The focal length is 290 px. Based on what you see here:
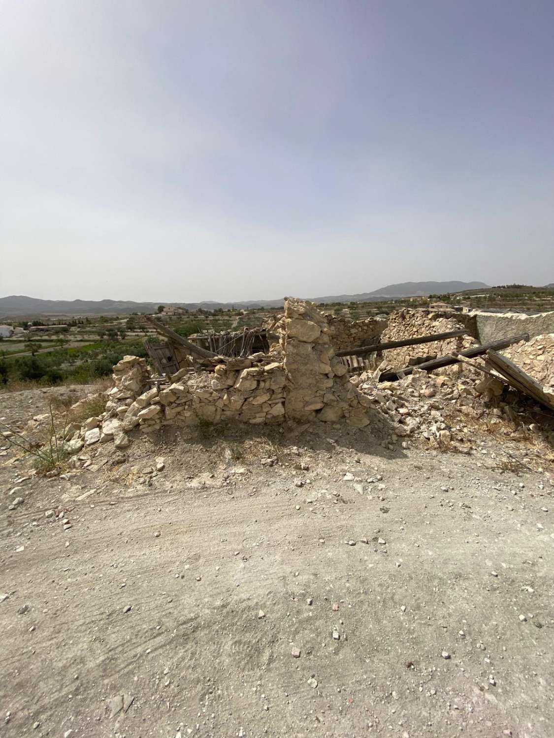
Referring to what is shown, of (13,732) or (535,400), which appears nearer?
(13,732)

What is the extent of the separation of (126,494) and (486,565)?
15.0 feet

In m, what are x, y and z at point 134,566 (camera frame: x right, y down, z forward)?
(-1.56, 2.17, 3.13)

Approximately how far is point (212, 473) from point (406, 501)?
9.39ft

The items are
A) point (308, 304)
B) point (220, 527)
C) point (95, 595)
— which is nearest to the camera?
point (95, 595)

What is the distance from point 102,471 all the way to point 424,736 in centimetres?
477

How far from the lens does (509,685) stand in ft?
7.11

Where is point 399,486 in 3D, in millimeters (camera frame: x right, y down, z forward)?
(1797, 1728, 4180)

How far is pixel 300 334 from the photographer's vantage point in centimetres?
537

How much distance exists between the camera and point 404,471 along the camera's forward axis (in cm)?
450

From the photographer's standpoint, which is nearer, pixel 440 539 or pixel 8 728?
pixel 8 728

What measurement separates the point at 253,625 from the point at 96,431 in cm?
443

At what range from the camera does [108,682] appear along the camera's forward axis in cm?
224

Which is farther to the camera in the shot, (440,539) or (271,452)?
(271,452)

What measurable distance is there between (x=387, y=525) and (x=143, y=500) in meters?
3.30

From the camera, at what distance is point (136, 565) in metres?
3.14

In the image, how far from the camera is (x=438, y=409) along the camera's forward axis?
6062mm

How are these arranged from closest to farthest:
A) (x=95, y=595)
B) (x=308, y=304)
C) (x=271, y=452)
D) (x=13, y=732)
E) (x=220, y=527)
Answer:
(x=13, y=732), (x=95, y=595), (x=220, y=527), (x=271, y=452), (x=308, y=304)

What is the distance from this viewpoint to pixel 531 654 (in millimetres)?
2334

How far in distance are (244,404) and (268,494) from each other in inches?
69.8

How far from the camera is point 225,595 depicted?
2.80m

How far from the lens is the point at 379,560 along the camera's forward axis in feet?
10.2

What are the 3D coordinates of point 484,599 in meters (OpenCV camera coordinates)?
(1.99, 2.21, 2.74)
